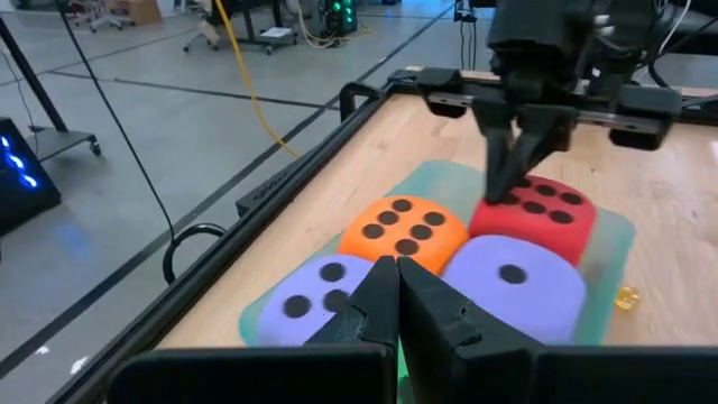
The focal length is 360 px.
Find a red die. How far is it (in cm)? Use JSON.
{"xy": [544, 214], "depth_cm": 29.1}
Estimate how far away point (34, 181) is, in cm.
182.4
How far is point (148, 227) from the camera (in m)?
1.718
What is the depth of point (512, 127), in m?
0.321
